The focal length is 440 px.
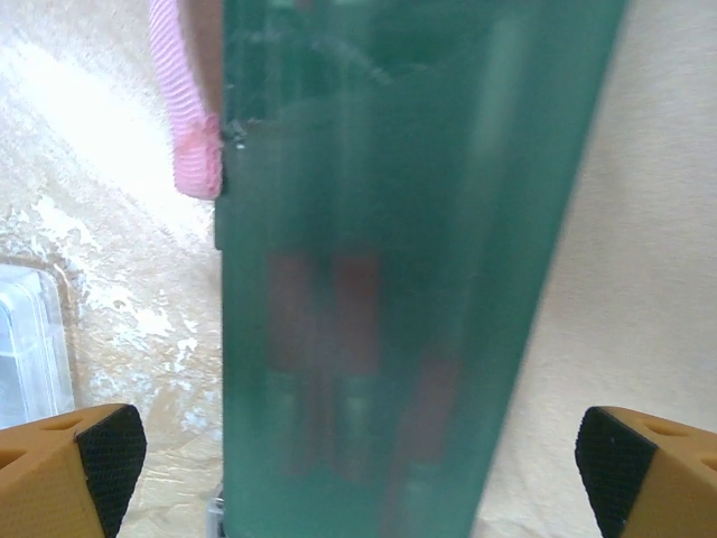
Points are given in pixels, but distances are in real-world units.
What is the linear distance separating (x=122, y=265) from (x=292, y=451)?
0.239 feet

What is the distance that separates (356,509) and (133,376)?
0.082 meters

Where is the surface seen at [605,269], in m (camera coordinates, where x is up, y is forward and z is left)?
(-0.001, 0.113, -0.064)

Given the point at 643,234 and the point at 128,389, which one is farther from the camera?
the point at 128,389

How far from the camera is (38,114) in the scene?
111 millimetres

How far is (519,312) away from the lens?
11.6 centimetres

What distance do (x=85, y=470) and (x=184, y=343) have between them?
0.187 ft

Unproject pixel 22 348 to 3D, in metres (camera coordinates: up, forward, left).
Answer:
(-0.026, 0.138, 0.105)

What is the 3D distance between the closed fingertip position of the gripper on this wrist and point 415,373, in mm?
30

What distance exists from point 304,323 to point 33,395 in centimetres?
10.3

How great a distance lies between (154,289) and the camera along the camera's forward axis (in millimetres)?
127

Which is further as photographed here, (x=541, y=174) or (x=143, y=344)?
(x=143, y=344)

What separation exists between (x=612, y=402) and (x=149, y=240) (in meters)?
0.139

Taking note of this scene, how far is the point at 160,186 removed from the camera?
0.379 feet

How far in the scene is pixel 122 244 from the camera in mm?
123

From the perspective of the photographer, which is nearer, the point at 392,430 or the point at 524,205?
the point at 524,205

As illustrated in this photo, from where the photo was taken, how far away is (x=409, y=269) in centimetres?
10.7

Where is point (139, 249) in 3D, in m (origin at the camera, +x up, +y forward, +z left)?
(0.005, 0.122, 0.060)

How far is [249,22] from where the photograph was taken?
87 mm

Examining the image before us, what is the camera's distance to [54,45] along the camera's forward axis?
10.5 cm

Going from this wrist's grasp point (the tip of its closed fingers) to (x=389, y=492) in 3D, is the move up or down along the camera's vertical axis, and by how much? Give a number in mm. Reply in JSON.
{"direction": "down", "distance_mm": 36}

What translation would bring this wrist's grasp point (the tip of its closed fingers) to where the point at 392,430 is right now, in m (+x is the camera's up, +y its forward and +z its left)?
(-0.013, 0.032, -0.010)

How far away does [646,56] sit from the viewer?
9.5cm

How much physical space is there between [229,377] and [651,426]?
0.341 ft

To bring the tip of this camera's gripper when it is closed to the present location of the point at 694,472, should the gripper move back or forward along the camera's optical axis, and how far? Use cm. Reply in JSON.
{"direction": "back", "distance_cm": 3.0}
